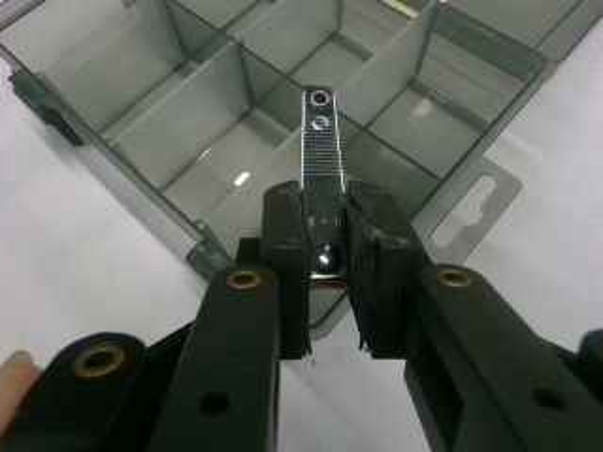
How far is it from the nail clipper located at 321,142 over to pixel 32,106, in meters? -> About 0.136 m apart.
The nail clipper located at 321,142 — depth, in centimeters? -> It's roughly 10.8 cm from the lens.
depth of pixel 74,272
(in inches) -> Around 6.7 in.
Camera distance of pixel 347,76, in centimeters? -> Looks like 19.8 cm.
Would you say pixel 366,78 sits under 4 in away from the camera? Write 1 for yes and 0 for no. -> 0
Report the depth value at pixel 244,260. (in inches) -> I'd estimate 3.4 in.
